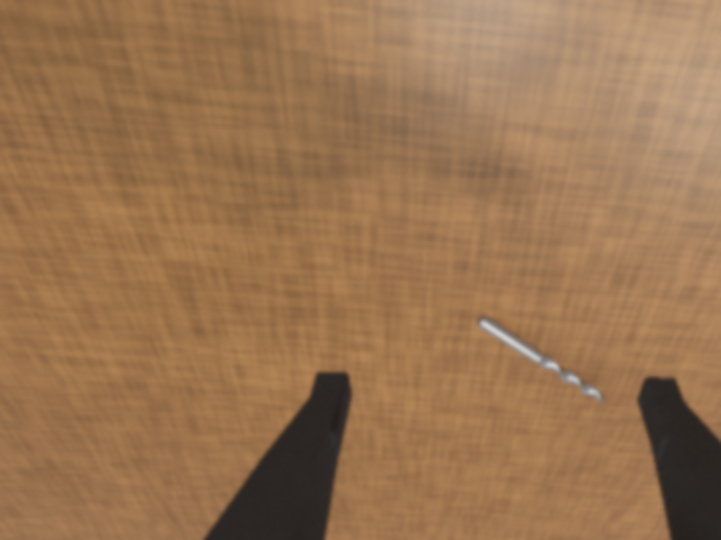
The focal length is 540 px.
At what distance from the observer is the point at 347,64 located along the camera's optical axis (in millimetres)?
176

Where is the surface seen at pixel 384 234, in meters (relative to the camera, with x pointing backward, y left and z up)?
(-0.209, -0.012, 0.013)

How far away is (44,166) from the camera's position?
0.712 feet

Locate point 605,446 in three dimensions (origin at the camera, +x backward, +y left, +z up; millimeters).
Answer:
(-264, -134, -96)

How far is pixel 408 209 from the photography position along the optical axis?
0.201 meters

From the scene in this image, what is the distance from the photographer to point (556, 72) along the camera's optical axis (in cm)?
16.4

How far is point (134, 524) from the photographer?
369mm

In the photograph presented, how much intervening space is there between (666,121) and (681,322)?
0.302ft

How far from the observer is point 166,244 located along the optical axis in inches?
9.01

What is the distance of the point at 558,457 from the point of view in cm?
27.4

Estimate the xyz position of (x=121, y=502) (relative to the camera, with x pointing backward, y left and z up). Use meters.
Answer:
(-0.353, 0.139, -0.143)

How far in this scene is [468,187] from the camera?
0.628 ft

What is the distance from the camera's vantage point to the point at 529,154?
180 millimetres
